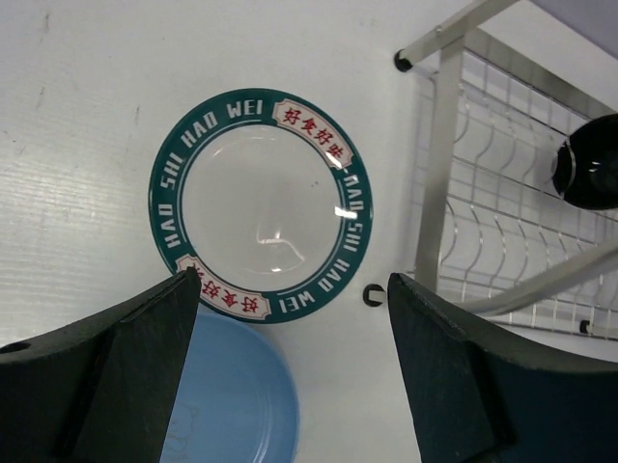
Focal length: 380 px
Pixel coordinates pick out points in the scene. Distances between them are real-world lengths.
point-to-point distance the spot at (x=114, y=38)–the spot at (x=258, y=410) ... 32.8 cm
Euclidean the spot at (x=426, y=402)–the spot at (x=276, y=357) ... 22.7 cm
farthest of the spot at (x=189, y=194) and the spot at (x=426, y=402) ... The spot at (x=189, y=194)
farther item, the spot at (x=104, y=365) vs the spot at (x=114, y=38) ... The spot at (x=114, y=38)
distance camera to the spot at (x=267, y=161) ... 34.6 cm
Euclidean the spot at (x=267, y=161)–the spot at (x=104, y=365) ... 28.0 cm
